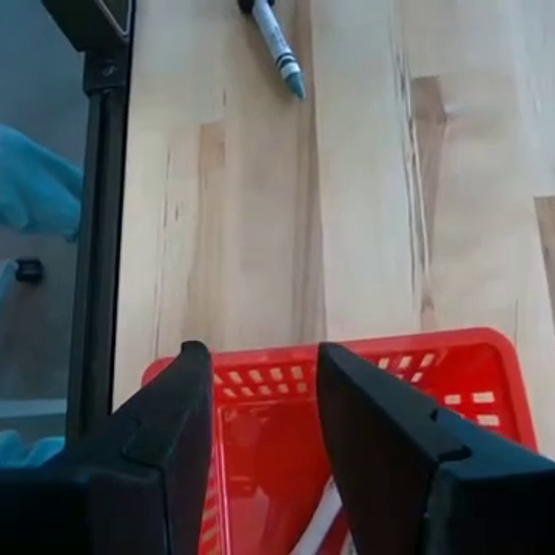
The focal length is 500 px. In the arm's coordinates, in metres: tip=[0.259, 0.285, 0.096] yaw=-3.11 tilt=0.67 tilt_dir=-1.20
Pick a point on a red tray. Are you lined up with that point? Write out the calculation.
Red tray: pixel (461, 384)
Spot straight below the gripper: (301, 380)
Offset right in the picture: about 0.051 m
Offset up in the picture: about -0.002 m
Picture right, in the arm's axes = (cos(yaw), sin(yaw)) = (cos(-3.11), sin(-3.11)) = (-1.000, -0.032)
Picture up, in the arm's axes = (-sin(yaw), cos(yaw)) = (0.032, -1.000)
Move = offset right * picture right + offset up * picture up = 0.051 * (-1.000, -0.032) + (-0.002) * (0.032, -1.000) = (-0.051, 0.000) m
Goal = tip + move = (0.259, 0.285) + (-0.051, 0.000) = (0.208, 0.285) m
Length of the move = sqrt((-0.051)^2 + 0.000^2) = 0.051 m
Lined up (within 0.02 m)? 0.051 >= 0.02, so no
